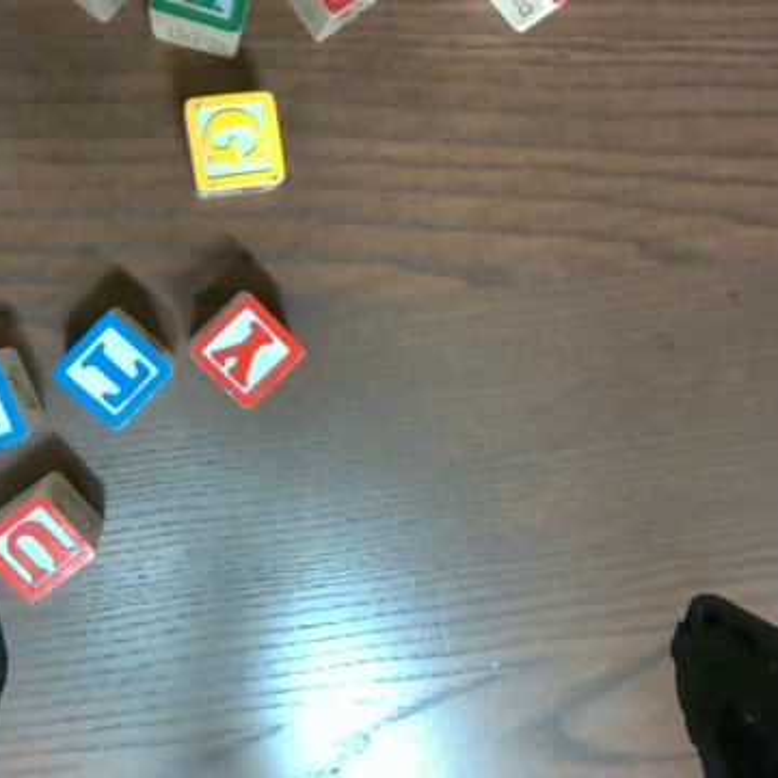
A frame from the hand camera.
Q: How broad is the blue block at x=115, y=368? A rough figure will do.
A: 3 centimetres
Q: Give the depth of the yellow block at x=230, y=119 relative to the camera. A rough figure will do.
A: 23 centimetres
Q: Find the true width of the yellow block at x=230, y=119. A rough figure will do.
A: 3 centimetres
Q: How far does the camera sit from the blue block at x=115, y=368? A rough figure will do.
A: 24 centimetres
